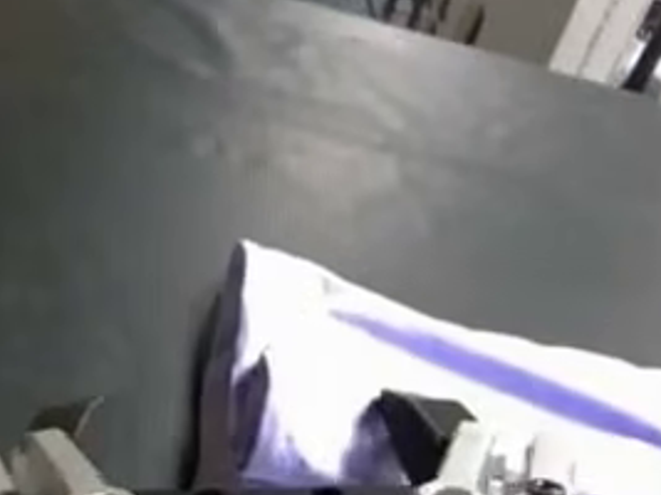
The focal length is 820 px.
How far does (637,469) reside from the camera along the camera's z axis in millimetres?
278

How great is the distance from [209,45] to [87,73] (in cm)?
9.0

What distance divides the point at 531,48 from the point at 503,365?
120.6 cm

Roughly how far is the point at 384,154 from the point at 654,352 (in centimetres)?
15.1

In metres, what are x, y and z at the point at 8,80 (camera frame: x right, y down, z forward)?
(-0.148, -0.077, 0.355)

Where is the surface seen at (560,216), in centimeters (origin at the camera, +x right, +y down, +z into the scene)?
(11.2, -1.6, 41.9)

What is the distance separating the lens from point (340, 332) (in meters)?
0.274

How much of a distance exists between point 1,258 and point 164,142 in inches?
4.45

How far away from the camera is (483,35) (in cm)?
162.4

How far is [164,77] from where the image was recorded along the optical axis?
0.405 meters

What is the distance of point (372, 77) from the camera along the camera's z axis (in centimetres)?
48.8

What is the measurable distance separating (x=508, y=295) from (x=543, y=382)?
2.37 inches

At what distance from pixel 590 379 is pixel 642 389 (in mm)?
17

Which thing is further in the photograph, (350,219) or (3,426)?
(350,219)

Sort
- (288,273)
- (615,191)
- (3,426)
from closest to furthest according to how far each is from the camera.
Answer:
(3,426), (288,273), (615,191)

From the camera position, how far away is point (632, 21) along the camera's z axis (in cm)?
130.3

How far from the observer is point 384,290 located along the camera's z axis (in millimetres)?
319

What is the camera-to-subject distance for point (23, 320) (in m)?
0.244

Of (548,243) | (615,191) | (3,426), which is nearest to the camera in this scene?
(3,426)

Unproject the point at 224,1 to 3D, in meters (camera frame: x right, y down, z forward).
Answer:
(-0.069, -0.159, 0.518)

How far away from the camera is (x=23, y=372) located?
0.747 feet

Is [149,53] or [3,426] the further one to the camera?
[149,53]
